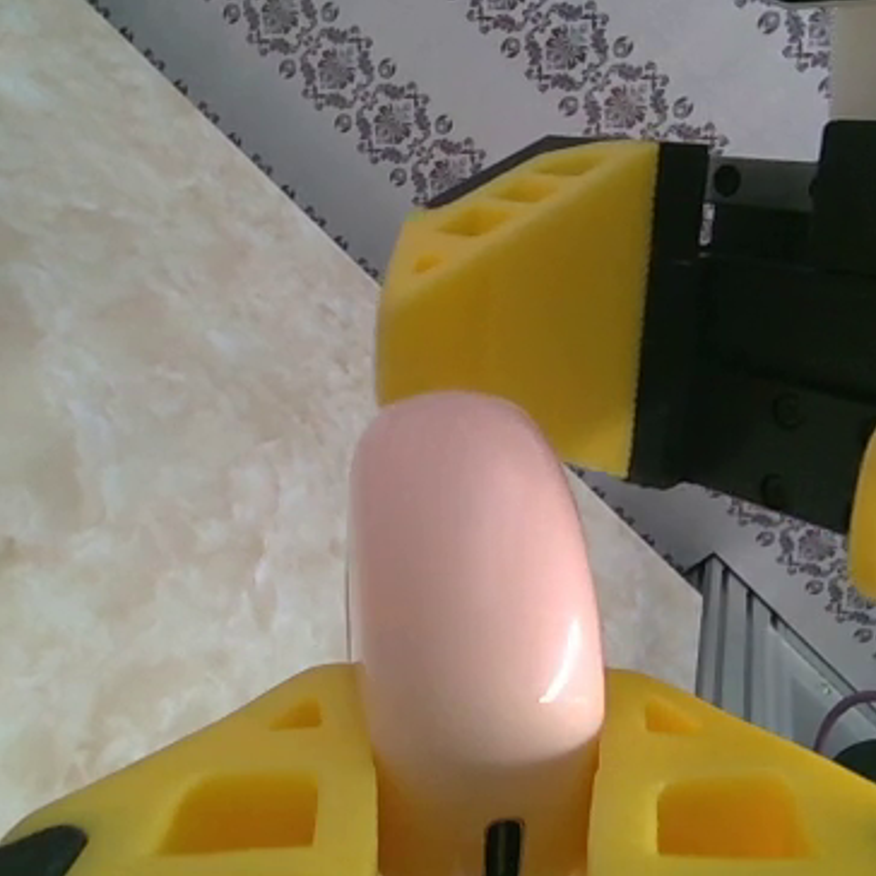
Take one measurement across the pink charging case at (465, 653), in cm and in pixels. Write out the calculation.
Physical span ~ 1.9 cm
Endpoints: (363, 666), (599, 637)
Span in the image = sqrt((599 - 363)**2 + (666 - 637)**2) = 238 px
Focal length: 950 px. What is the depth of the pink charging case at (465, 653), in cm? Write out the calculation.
Distance from the camera = focal length * physical span / span in the image = 950 * 1.9 / 238 = 7.6 cm
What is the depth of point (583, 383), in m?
0.15
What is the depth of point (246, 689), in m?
0.40
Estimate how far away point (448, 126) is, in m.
0.72
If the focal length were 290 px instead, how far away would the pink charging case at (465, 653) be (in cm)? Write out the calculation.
Distance from the camera = focal length * physical span / span in the image = 290 * 1.9 / 238 = 2.3 cm
